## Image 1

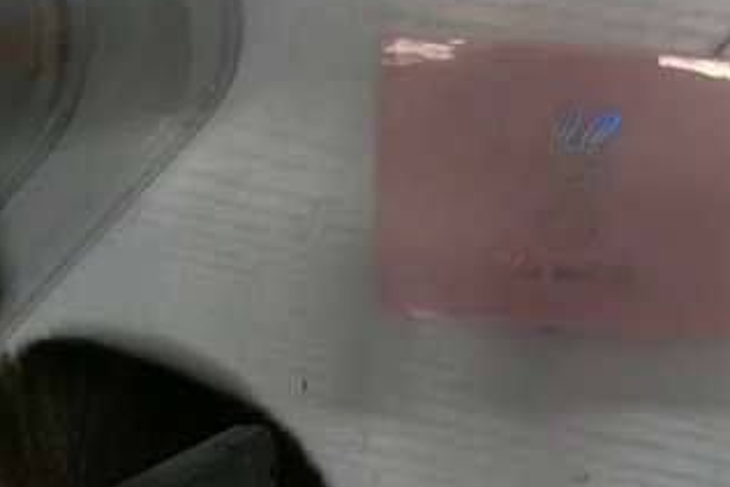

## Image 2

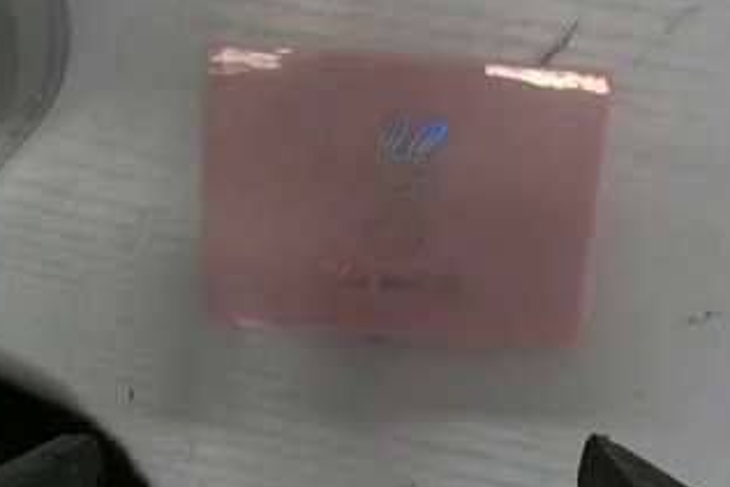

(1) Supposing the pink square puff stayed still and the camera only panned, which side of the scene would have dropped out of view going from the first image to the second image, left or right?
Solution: left
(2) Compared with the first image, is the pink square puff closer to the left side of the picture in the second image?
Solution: yes
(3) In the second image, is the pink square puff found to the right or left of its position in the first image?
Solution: left
